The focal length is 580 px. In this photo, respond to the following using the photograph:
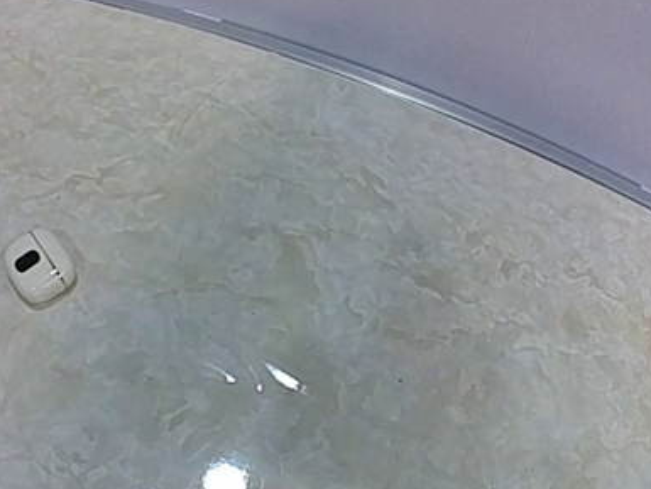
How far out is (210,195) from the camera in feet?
1.445

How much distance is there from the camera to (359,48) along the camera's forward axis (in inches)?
21.96

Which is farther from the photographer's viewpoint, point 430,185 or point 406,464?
point 430,185

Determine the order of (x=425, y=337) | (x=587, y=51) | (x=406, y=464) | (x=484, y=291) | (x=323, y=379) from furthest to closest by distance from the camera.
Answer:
(x=587, y=51)
(x=484, y=291)
(x=425, y=337)
(x=323, y=379)
(x=406, y=464)

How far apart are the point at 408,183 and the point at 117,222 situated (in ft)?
0.778

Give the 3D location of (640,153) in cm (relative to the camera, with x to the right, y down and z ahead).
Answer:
(32.2, -9.3, 52.6)

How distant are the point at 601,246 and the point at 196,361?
0.361 metres

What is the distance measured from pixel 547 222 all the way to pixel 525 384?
0.157 m

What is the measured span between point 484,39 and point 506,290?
232mm

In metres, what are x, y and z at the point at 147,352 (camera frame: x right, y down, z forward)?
(-0.117, 0.072, 0.364)

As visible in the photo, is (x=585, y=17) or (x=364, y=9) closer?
(x=585, y=17)

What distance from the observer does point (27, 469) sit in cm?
30.5

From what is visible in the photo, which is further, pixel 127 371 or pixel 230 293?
pixel 230 293

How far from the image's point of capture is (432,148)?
508 mm

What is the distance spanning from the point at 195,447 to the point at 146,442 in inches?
1.22

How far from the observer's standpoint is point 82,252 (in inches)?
15.55

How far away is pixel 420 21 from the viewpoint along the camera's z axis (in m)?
0.510

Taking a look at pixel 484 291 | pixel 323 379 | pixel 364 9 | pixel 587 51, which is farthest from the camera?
pixel 364 9

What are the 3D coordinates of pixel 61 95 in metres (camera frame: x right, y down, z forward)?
(-0.238, -0.138, 0.476)

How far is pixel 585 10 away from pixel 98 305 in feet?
1.504

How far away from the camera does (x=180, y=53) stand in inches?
20.78

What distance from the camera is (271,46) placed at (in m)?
0.558

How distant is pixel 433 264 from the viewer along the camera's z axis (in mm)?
440
